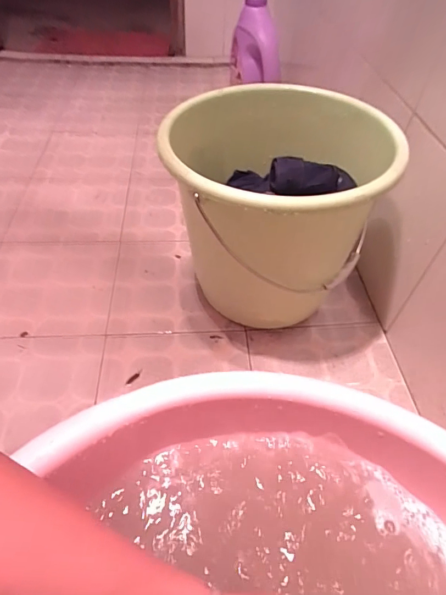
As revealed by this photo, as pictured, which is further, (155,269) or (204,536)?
(155,269)

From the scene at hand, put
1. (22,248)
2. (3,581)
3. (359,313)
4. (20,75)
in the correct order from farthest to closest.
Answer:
(20,75) → (22,248) → (359,313) → (3,581)

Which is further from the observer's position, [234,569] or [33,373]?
[33,373]

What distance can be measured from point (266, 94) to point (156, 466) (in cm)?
57.5

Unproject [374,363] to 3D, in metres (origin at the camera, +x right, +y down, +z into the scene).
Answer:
(0.249, 0.109, 0.621)

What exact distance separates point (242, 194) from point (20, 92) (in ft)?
3.846

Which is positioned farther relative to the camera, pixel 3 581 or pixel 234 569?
pixel 234 569

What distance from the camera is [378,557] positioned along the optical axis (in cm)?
34.1

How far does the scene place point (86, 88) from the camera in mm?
1251

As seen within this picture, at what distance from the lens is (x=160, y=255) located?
79.3cm

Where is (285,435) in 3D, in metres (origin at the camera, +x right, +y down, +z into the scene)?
(0.066, 0.145, 0.396)

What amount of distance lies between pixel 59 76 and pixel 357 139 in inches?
42.43

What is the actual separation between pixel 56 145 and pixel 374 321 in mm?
956

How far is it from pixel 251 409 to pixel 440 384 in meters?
0.309

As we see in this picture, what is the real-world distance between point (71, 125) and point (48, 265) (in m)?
0.626

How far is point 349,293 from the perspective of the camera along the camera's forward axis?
742mm

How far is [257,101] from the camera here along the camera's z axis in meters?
0.638

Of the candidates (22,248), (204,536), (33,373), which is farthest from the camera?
(22,248)

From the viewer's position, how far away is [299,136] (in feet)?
2.290

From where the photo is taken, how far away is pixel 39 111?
3.812 ft

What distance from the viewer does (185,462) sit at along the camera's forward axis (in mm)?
383

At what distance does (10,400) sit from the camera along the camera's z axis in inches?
22.44

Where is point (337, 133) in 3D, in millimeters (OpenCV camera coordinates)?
(202, -290, 666)
